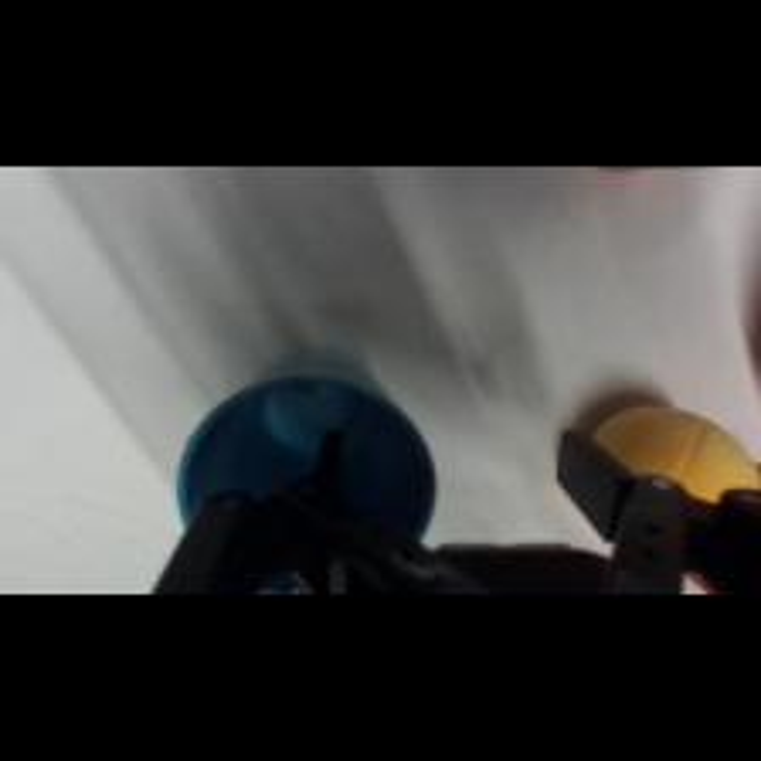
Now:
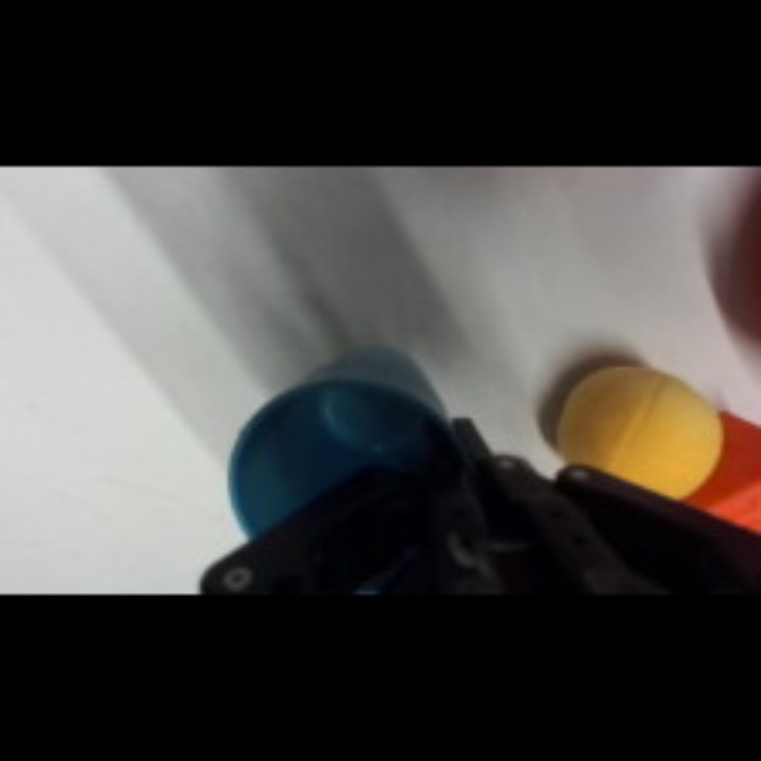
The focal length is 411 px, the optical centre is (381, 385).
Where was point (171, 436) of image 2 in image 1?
[147, 454]
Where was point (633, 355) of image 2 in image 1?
[661, 395]
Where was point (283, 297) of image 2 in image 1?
[293, 305]
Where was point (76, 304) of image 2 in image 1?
[45, 293]
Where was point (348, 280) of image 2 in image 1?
[368, 292]
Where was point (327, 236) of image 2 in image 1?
[350, 241]
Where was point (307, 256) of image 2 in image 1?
[325, 262]
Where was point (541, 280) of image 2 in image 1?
[575, 309]
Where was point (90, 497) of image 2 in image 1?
[40, 520]
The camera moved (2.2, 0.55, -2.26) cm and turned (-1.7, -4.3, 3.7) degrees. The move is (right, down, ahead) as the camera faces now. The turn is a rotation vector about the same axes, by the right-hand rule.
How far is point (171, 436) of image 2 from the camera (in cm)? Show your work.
In image 1: (147, 454)
Lens distortion: small
Corrected for the turn = (147, 454) rotated by (1.7, 4.3, -3.7) degrees = (192, 452)
Shift in x = 192 - 171 = 21 px
Pixels from centre = 192 - 381 = -189 px
Depth = (focal length × move right - pixels from centre × move ahead) / shift = (411 × 2.2 - (-189) × (-2.26)) / 21 = (904.2 - 427.14) / 21 = 477.06 / 21 = 22.7 cm
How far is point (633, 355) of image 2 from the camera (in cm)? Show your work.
In image 1: (661, 395)
Lens distortion: small
Corrected for the turn = (661, 395) rotated by (1.7, 4.3, -3.7) degrees = (708, 363)
Shift in x = 708 - 633 = 75 px
Pixels from centre = 708 - 381 = 327 px
Depth = (focal length × move right - pixels from centre × move ahead) / shift = (411 × 2.2 - 327 × (-2.26)) / 75 = (904.2 - (-739.02)) / 75 = 1643.22 / 75 = 21.9 cm
